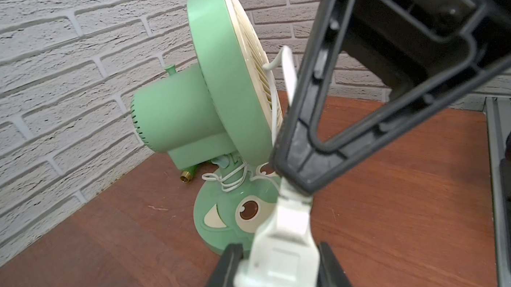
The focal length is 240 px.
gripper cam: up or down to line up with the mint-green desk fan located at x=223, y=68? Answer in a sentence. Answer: In image space, the end effector points at the mint-green desk fan located at x=223, y=68 after moving up.
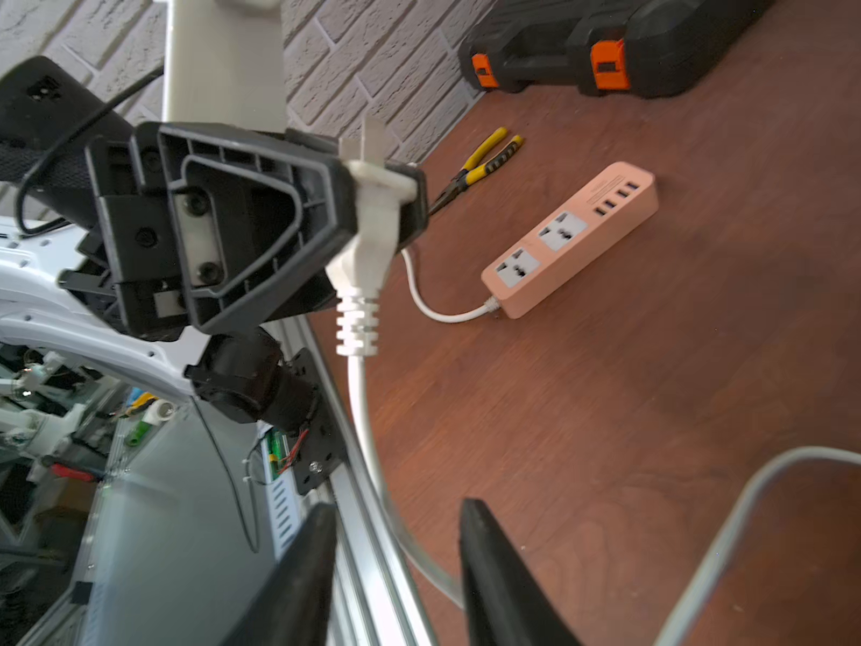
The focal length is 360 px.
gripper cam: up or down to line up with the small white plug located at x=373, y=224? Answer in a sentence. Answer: In image space, the end effector points at the small white plug located at x=373, y=224 after moving up.
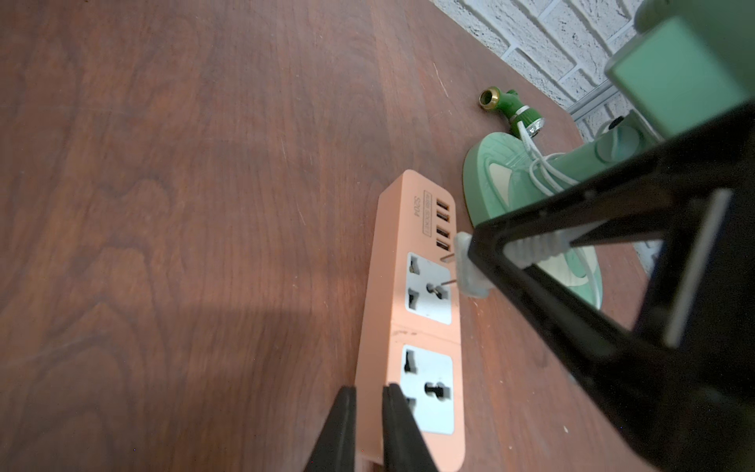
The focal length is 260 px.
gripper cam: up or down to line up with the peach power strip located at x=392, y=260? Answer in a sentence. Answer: In image space, the end effector points at the peach power strip located at x=392, y=260 after moving up.
